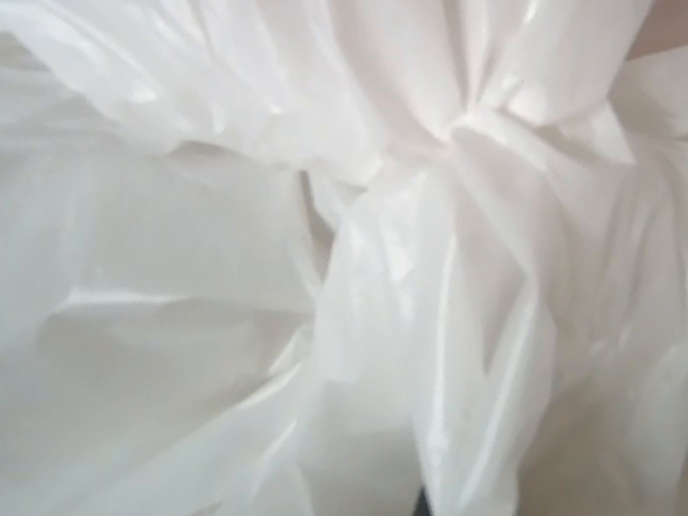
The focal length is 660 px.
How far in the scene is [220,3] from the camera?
68 millimetres

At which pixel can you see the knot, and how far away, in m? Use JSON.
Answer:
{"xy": [477, 149], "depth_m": 0.069}

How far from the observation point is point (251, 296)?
0.308 feet

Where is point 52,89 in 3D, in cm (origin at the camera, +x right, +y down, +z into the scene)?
(-3.3, -1.9, 8.0)

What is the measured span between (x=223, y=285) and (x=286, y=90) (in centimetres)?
3.1

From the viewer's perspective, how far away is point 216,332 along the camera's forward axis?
0.100m

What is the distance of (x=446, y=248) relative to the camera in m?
0.068

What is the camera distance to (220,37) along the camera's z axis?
0.070m

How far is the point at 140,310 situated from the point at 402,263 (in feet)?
0.136

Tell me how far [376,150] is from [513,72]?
1.7cm

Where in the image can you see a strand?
(467, 422)

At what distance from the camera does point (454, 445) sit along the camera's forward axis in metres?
0.072

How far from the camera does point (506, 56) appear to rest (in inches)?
2.69

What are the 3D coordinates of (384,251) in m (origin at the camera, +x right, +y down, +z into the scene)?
(0.005, -0.001, 0.074)

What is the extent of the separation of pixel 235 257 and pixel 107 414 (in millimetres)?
40

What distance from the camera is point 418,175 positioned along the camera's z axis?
0.071 metres
